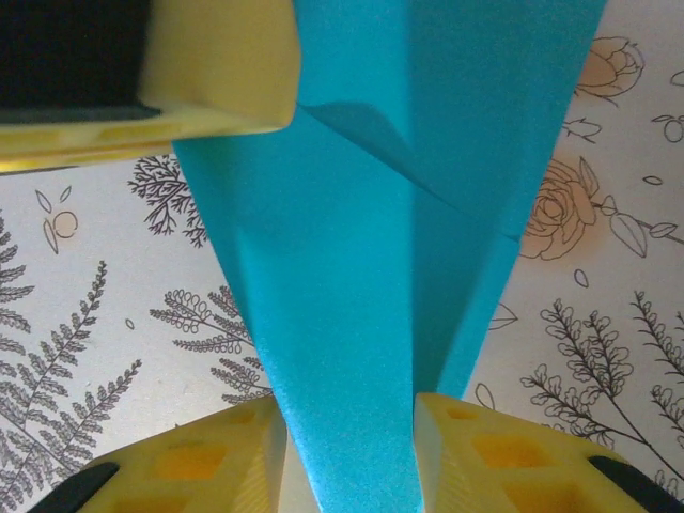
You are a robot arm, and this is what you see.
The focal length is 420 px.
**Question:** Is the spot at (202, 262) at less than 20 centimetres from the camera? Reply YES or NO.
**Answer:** YES.

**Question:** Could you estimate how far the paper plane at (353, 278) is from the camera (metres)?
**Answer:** 0.10 metres.

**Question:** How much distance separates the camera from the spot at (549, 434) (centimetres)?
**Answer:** 7 centimetres.

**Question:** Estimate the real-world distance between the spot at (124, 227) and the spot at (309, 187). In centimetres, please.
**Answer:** 5 centimetres.

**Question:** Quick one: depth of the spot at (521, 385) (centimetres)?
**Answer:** 10 centimetres.

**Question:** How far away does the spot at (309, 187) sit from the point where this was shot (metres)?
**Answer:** 0.10 metres.

